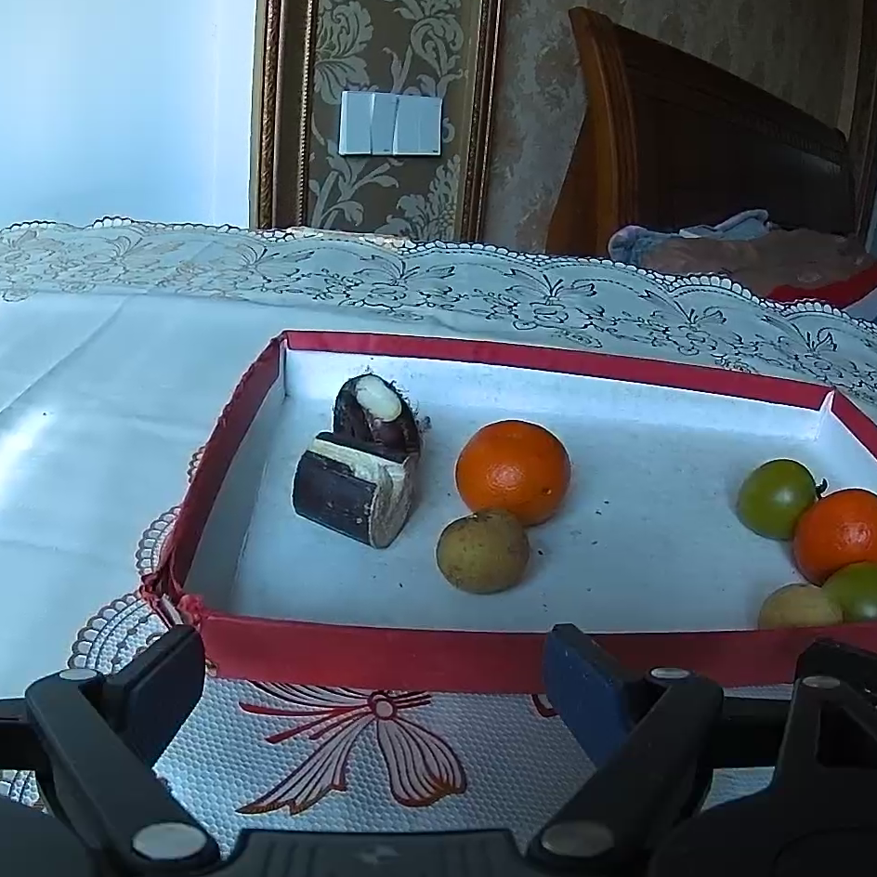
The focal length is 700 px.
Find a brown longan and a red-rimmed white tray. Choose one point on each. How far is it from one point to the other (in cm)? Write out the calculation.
Brown longan: pixel (483, 552), depth ≈ 22.1 cm
Red-rimmed white tray: pixel (384, 658), depth ≈ 17.6 cm
Offset in the image plane ≈ 3.9 cm
Depth offset = 22.1 − 17.6 = 4.5 cm
Distance = √(offset in the image plane² + depth offset²) = √(3.9² + 4.5²) = 6.0 cm
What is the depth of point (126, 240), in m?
0.595
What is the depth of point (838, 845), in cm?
5.0
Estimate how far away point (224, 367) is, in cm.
37.1
